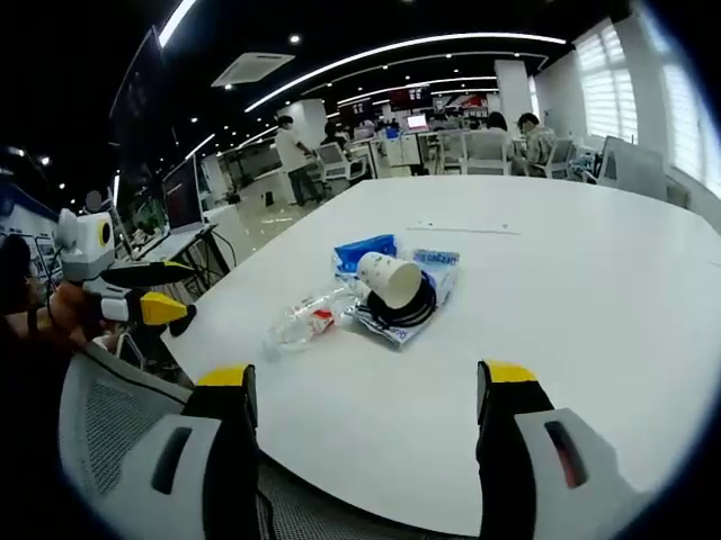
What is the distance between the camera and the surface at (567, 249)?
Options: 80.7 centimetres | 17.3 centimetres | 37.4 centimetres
37.4 centimetres
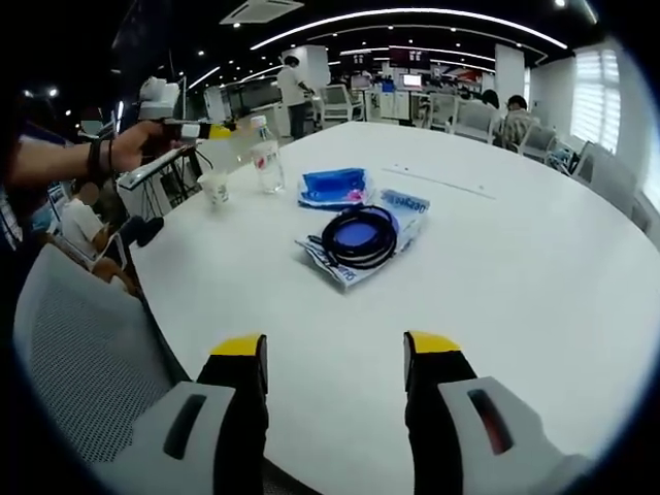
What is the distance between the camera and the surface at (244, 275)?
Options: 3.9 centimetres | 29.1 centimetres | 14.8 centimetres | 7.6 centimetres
29.1 centimetres
